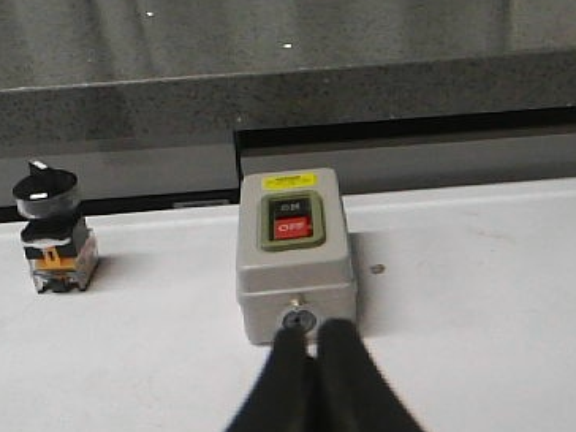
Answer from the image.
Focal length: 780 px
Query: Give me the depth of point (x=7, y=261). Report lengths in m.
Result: 0.496 metres or so.
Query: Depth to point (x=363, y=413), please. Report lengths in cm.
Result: Depth: 8.7 centimetres.
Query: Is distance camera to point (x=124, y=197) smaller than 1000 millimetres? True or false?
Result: true
